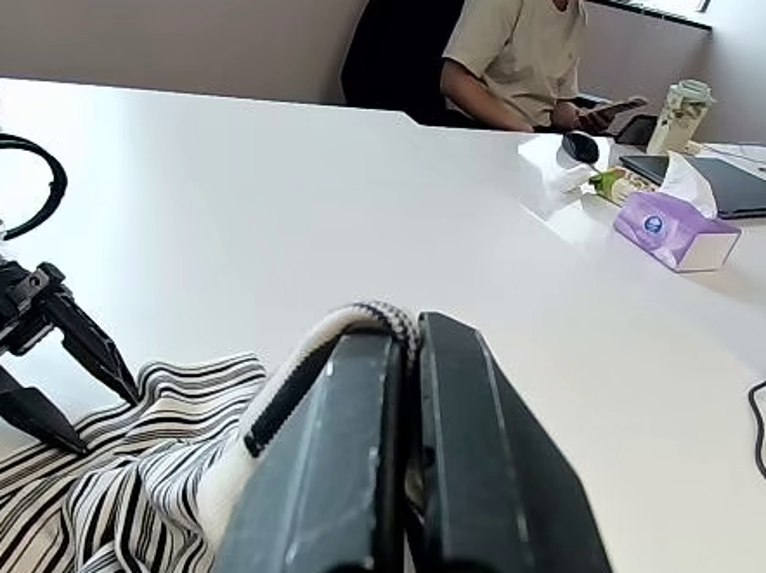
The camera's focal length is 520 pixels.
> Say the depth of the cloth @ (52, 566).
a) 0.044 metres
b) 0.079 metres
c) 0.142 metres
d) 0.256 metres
d) 0.256 metres
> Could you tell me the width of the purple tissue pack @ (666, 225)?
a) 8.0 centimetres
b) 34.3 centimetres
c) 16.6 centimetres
a) 8.0 centimetres
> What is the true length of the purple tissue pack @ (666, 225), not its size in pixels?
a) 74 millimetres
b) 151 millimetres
b) 151 millimetres
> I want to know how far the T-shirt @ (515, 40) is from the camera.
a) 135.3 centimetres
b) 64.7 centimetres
a) 135.3 centimetres
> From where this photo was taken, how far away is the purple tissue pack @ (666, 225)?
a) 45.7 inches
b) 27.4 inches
b) 27.4 inches
